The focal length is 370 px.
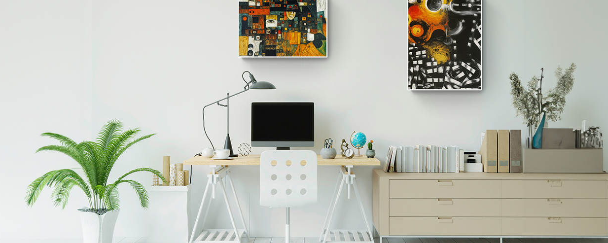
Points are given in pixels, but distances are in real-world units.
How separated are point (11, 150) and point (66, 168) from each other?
0.50 metres

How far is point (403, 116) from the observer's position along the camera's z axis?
10.9ft

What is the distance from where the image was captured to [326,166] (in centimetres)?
336

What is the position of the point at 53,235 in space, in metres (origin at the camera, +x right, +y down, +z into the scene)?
(-2.23, 1.01, 3.29)

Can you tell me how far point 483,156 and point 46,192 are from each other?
3791 millimetres

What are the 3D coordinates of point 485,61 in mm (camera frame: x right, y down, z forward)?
(1599, -532, 3326)

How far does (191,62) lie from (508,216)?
2.86 meters

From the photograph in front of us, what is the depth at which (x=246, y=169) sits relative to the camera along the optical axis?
11.0ft

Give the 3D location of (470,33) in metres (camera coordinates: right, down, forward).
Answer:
(1.43, -0.76, 3.24)

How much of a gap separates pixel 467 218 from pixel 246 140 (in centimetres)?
189

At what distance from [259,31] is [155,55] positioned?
0.96 metres

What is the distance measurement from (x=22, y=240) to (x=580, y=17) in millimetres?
5273

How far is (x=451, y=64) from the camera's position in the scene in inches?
128

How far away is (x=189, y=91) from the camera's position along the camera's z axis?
332 centimetres

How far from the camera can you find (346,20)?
10.8 ft

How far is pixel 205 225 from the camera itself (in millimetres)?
3347

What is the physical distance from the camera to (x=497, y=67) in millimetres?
3327

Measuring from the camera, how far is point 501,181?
2875 mm
